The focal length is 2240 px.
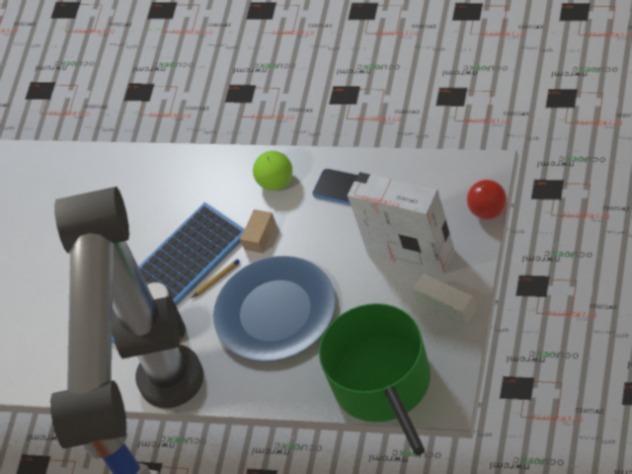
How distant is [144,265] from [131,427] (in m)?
0.723

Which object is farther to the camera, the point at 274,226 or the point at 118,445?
the point at 274,226

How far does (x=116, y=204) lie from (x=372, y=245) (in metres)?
0.695

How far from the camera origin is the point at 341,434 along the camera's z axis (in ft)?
16.655

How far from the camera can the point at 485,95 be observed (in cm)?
554.9

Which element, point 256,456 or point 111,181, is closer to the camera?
point 111,181

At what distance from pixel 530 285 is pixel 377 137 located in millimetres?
607

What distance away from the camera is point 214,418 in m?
4.376

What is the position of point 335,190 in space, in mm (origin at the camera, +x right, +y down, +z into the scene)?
(40, -97, 4618)

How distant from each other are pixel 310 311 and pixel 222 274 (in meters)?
0.215

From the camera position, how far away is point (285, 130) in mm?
5618

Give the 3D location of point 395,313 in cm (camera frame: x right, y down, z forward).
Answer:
(15.3, 14.7, 430.7)

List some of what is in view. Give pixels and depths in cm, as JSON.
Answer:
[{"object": "pen", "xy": [216, 277], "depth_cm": 455.1}]

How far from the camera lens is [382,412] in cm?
425.5

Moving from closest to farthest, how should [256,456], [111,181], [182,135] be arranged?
[111,181]
[256,456]
[182,135]

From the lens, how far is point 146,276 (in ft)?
15.028

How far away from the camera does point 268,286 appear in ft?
14.823

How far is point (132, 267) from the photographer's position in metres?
4.103
